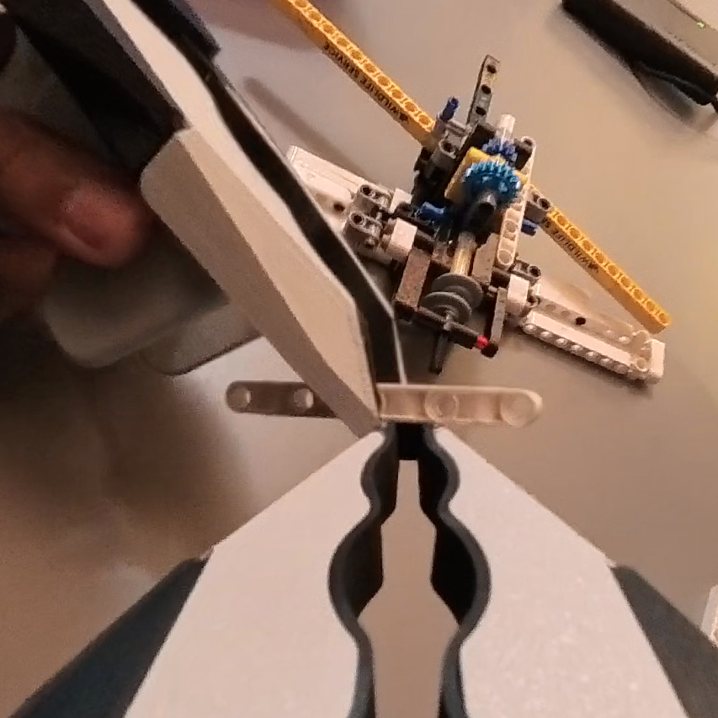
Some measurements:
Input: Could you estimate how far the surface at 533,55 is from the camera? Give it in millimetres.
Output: 476 mm
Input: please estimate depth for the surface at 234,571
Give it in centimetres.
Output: 9.1 cm
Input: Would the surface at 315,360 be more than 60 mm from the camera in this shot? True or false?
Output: True
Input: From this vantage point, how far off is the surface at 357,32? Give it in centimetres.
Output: 41.0 cm
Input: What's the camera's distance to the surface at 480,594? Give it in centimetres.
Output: 8.6 cm
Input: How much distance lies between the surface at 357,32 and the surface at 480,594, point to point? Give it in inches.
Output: 14.9 in
